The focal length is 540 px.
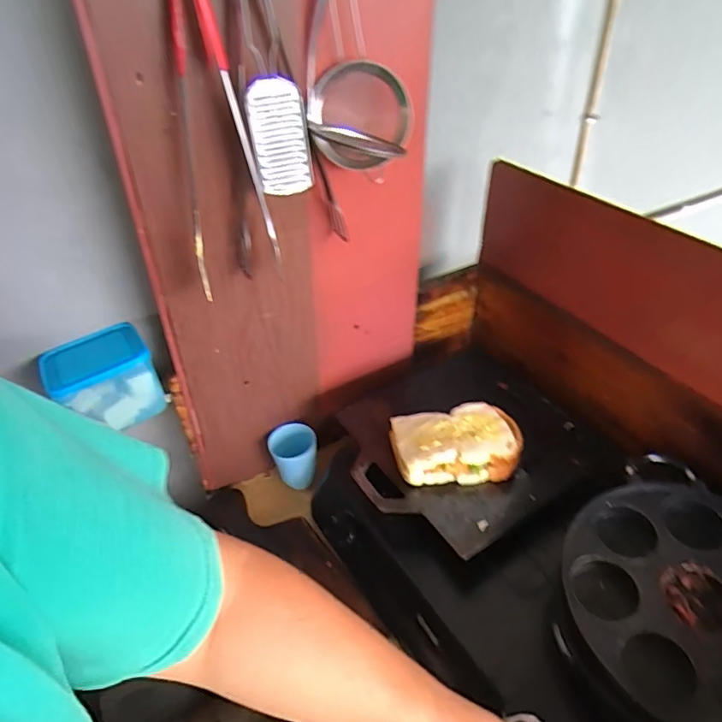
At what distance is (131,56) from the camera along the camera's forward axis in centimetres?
54.9

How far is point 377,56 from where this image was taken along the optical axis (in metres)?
0.723

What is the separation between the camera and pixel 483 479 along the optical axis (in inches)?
28.66

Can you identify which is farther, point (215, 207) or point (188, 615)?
point (215, 207)

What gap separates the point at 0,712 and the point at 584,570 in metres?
0.584

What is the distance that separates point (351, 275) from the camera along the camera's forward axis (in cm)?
82.8

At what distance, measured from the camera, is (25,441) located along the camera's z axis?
0.835ft

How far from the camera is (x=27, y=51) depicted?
1.845 feet

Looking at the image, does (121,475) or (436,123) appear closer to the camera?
(121,475)

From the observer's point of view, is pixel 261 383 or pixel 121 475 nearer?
pixel 121 475

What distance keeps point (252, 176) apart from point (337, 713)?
0.522 meters

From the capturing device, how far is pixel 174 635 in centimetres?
33.5

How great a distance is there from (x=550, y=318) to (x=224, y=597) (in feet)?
2.221

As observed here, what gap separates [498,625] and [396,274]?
51.9cm

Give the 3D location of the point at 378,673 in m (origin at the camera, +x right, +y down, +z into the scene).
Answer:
(0.013, 0.223, 0.388)

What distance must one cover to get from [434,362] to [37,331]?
2.255 feet

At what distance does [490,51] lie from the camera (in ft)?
2.798

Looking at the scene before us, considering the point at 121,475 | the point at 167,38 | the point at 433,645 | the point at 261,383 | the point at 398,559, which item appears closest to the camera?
the point at 121,475

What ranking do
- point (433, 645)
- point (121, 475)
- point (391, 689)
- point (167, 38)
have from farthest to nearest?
1. point (433, 645)
2. point (167, 38)
3. point (391, 689)
4. point (121, 475)

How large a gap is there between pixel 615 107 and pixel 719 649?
0.998 meters

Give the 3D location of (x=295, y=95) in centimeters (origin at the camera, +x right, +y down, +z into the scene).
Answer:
(-7.0, -28.5, 58.4)

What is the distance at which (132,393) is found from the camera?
743 millimetres

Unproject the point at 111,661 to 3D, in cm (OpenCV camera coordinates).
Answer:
(-14.9, 18.0, 32.5)
